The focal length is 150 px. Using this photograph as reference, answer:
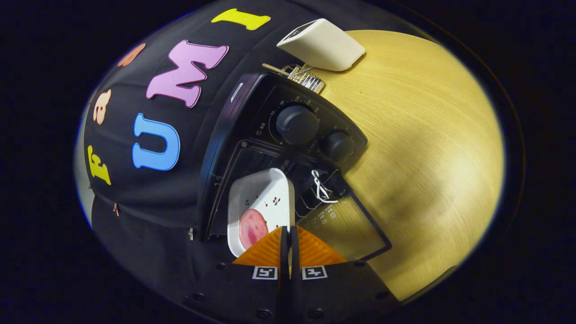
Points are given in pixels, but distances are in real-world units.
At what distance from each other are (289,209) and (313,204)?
0.094 m

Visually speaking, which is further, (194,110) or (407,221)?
(194,110)

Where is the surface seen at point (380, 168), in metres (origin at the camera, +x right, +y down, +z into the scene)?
(0.134, 0.000, 0.196)

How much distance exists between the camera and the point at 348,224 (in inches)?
8.26

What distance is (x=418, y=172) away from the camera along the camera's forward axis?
146 mm

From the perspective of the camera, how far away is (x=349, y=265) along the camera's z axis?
2.45 inches

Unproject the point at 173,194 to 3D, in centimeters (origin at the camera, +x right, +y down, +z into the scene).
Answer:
(-76.7, 19.8, 71.1)

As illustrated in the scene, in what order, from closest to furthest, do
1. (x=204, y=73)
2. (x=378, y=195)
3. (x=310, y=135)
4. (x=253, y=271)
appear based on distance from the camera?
1. (x=253, y=271)
2. (x=310, y=135)
3. (x=378, y=195)
4. (x=204, y=73)

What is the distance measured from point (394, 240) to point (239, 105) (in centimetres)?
26.0

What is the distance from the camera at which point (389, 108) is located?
192 mm

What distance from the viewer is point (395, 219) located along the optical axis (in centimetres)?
15.7

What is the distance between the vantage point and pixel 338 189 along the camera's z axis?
0.207 m

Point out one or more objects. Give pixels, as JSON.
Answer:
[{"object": "black cloth wall", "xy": [148, 198]}, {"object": "white cord", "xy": [321, 187]}, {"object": "small metal wire rack", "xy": [306, 77]}, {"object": "wooden table", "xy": [428, 157]}, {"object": "white square plate", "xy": [268, 191]}, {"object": "white box-shaped appliance", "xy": [321, 45]}]

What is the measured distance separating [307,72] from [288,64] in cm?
36.2

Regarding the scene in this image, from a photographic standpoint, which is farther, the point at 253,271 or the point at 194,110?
the point at 194,110

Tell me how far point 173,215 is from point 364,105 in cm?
117.6

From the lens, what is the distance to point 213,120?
23.48 inches

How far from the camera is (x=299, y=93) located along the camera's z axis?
0.367ft
